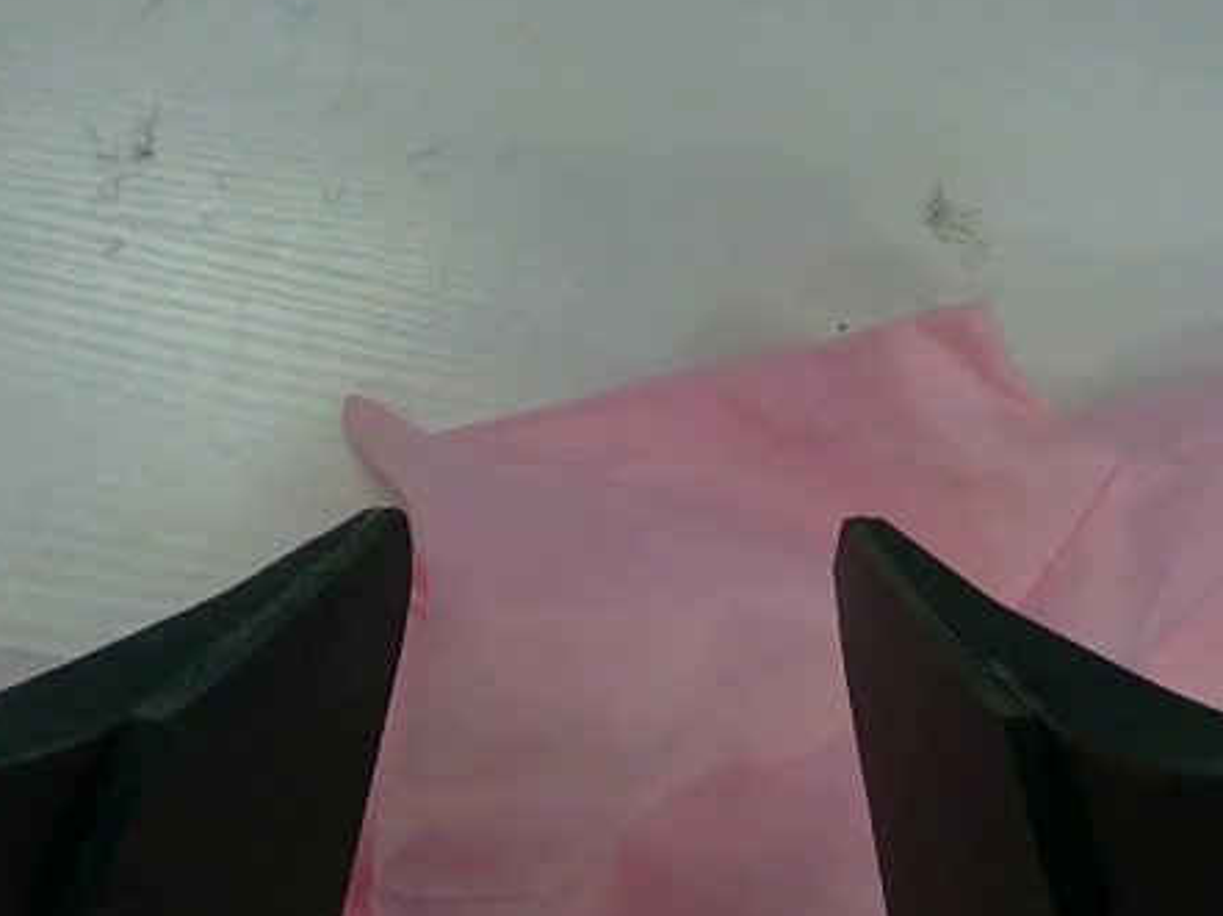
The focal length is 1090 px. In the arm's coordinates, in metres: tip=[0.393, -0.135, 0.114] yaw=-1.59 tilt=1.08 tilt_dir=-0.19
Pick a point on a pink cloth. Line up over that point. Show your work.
Pink cloth: at (621, 856)
Spot straight below the gripper: (510, 561)
Gap right in the picture ~ 0.027 m
Gap up in the picture ~ -0.063 m
Picture right, in the arm's axes = (cos(yaw), sin(yaw)) = (cos(-1.59), sin(-1.59)) = (-0.019, -1.000)
Picture up, in the arm's axes = (-sin(yaw), cos(yaw)) = (1.000, -0.019)
Move = gap right * picture right + gap up * picture up = 0.027 * (-0.019, -1.000) + (-0.063) * (1.000, -0.019) = (-0.064, -0.026) m
Goal = tip + move = (0.393, -0.135) + (-0.064, -0.026) = (0.329, -0.161) m
Length of the move = sqrt((-0.064)**2 + (-0.026)**2) = 0.069 m
Lined up before the move (within 0.02 m)? 0.069 >= 0.02, so no
